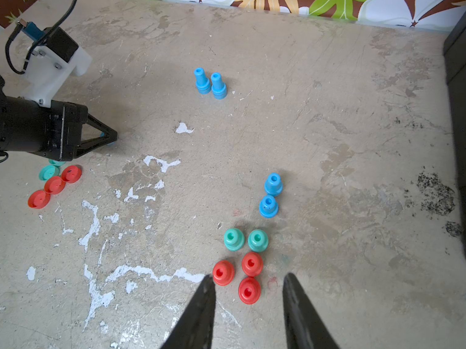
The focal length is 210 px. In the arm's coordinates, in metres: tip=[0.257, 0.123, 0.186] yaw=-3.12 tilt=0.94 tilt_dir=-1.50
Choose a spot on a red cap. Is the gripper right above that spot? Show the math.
Red cap: at (251, 261)
Going straight down, the gripper lands at: (257, 283)
Gap right in the image ≈ -0.007 m
Gap up in the image ≈ 0.021 m
Image right, in the arm's axes = (cos(yaw), sin(yaw)) = (cos(-3.12), sin(-3.12)) = (-1.000, -0.022)
Image up, in the arm's axes = (-sin(yaw), cos(yaw)) = (0.022, -1.000)
Move = gap right · image right + gap up · image up = -0.007 · (-1.000, -0.022) + 0.021 · (0.022, -1.000) = (0.007, -0.021) m
Goal = tip + move = (0.257, 0.123) + (0.007, -0.021) = (0.264, 0.102) m
Length of the move = √(0.007² + (-0.021)²) = 0.022 m
Lined up (within 0.02 m)? 0.022 ≥ 0.02, so no
